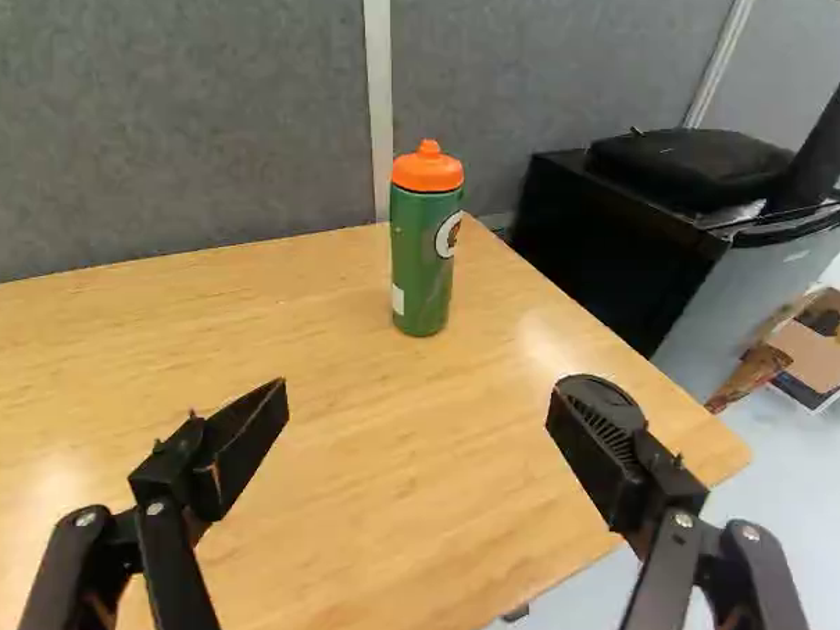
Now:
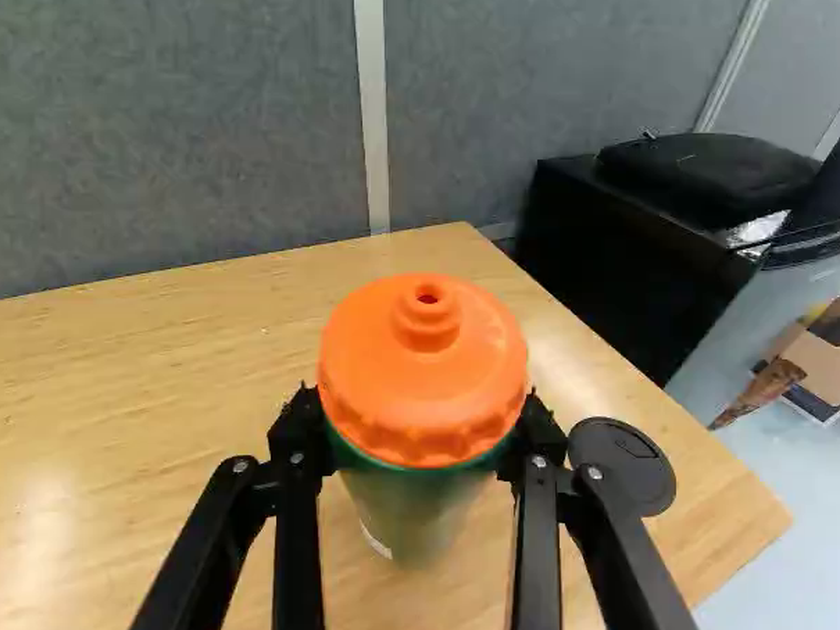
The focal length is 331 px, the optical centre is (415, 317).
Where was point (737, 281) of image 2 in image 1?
[712, 258]
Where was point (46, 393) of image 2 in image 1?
[88, 354]
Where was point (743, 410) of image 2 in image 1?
[733, 396]
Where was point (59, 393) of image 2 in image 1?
[100, 354]
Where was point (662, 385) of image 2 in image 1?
[648, 356]
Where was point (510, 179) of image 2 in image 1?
[507, 172]
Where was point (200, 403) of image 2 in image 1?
[229, 361]
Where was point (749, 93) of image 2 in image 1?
[734, 91]
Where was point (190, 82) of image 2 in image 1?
[215, 78]
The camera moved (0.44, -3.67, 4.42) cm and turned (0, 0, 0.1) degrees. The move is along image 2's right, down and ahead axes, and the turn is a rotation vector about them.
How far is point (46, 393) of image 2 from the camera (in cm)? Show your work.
Match in image 1: (88, 354)
Lens distortion: too large to triangulate
Depth ≈ 33.9 cm
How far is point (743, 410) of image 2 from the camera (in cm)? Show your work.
Match in image 1: (733, 396)
Lens distortion: small
With the camera's turn undone = (733, 396) rotated by (0, 0, -0.1) degrees = (733, 395)
Parallax in y = 395 - 410 = -15 px
Pixels from centre = 395 - 317 = 78 px
Depth = (focal length * move down - pixels from centre * move ahead) / parallax = (331 * (-3.67) - 78 * 4.42) / (-15) = (-1214.77 - 344.76) / (-15) = -1559.53 / (-15) = 104.0 cm
